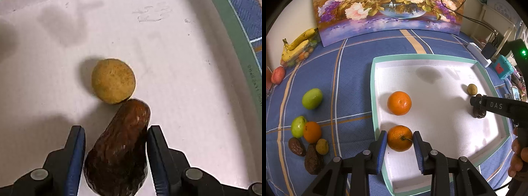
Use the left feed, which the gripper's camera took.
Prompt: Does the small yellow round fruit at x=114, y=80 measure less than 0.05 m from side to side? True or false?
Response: True.

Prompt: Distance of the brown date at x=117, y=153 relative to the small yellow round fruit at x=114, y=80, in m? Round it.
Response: 0.04 m.

